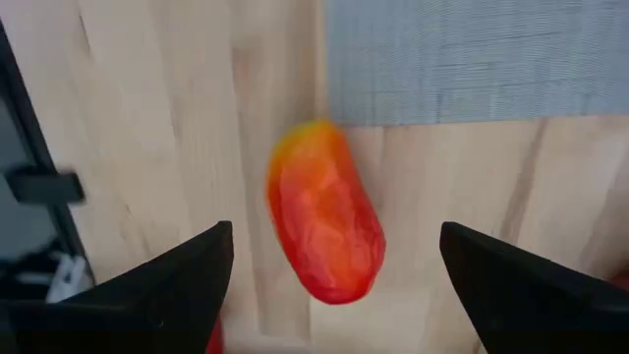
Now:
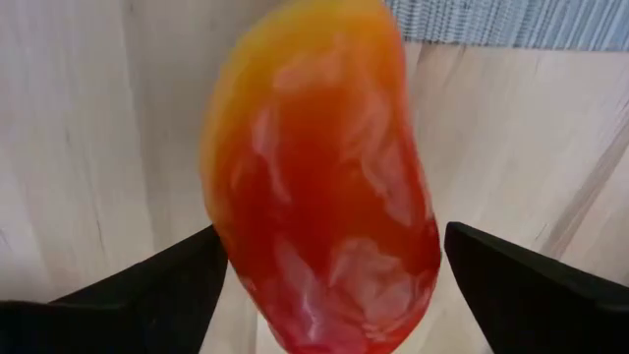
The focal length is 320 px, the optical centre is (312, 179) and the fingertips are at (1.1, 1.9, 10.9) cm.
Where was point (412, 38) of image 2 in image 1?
[376, 125]
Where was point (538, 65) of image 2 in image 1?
[455, 131]
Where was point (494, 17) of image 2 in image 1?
[421, 110]
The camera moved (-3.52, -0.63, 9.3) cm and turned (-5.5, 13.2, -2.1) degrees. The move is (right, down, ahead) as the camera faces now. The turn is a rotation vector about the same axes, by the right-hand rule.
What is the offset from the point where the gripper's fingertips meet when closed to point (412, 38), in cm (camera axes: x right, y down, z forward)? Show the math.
In image 1: (376, 125)
Lens distortion: small
Without the rotation = (376, 125) rotated by (5.5, -13.2, 2.1) degrees = (304, 95)
Parallax in x = 304 - 412 = -108 px
Pixels from centre = 304 - 312 = -8 px
Depth = (focal length · move right - pixels from centre · move ahead) / parallax = (320 · (-3.52) - (-8) · 9.3) / (-108) = (-1126.4 - (-74.4)) / (-108) = -1052 / (-108) = 9.7 cm
Right of the camera = (x - centre x) · depth / focal length = (412 - 312) · 9.7 / 320 = 3.0 cm
Down from the camera = (y - centre y) · depth / focal length = (38 - 179) · 9.7 / 320 = -4.3 cm
Offset = (right, down, depth) - fingertips = (3.0, -4.3, 9.7) - (1.1, 1.9, 10.9) = (1.9, -6.2, -1.2) cm
Would closing now pinch that exact spot? no
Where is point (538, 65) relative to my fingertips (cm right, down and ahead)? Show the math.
In image 1: (455, 131)
Lens distortion: small
Without the rotation = (455, 131) rotated by (5.5, -13.2, 2.1) degrees = (377, 107)
Parallax in x = 377 - 538 = -161 px
Pixels from centre = 377 - 312 = 65 px
Depth = (focal length · move right - pixels from centre · move ahead) / parallax = (320 · (-3.52) - 65 · 9.3) / (-161) = (-1126.4 - 604.5) / (-161) = -1730.9 / (-161) = 10.8 cm
Right of the camera ≈ 7.8 cm
Down from the camera ≈ -3.9 cm
Offset = (right, down, depth) - fingertips = (7.8, -3.9, 10.8) - (1.1, 1.9, 10.9) = (6.7, -5.8, -0.1) cm
Would closing now pinch that exact spot? no
